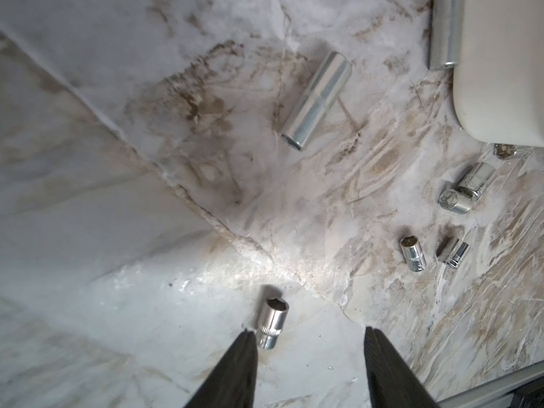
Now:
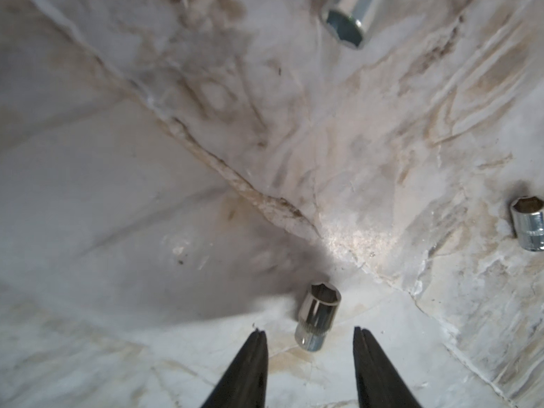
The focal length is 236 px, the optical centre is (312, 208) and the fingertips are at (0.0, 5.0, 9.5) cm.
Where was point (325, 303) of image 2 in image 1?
[280, 312]
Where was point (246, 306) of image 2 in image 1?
[218, 318]
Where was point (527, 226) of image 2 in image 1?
[410, 255]
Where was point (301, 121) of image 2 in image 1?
[264, 188]
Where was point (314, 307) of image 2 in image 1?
[270, 315]
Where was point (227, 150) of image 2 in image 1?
[213, 206]
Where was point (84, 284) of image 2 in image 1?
[89, 304]
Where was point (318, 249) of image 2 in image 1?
[273, 273]
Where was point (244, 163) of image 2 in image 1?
[224, 214]
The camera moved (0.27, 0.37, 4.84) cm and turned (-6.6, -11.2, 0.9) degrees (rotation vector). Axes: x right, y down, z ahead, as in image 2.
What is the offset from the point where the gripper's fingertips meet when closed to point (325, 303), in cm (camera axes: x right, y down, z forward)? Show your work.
Match in image 1: (280, 312)
Lens distortion: small, but non-square pixels can throw off triangulation
Estimated depth ≈ 9.7 cm
Right of the camera ≈ 0.6 cm
Down from the camera ≈ 3.7 cm
From the fingertips = (right, down, depth) − fingertips = (0.6, 3.7, 9.7) − (0.0, 5.0, 9.5) = (0.6, -1.3, 0.2) cm
Between the fingers? maybe
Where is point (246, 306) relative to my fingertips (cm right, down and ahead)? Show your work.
Match in image 1: (218, 318)
Lens distortion: small
With the camera's turn undone = (218, 318) rotated by (6.6, 11.2, -0.9) degrees = (272, 283)
Disparity in x = 272 − 246 = 26 px
Pixels from centre = 272 − 312 = -40 px
Depth = (focal length × move right − pixels from centre × move ahead) ÷ disparity = (236 × 0.27 − (-40) × 4.84) ÷ 26 = (63.72 − (-193.6)) ÷ 26 = 257.32 ÷ 26 = 9.9 cm
Right of the camera ≈ -2.7 cm
Down from the camera ≈ 3.8 cm
From the fingertips = (right, down, depth) − fingertips = (-2.7, 3.8, 9.9) − (0.0, 5.0, 9.5) = (-2.7, -1.2, 0.4) cm
Between the fingers? maybe
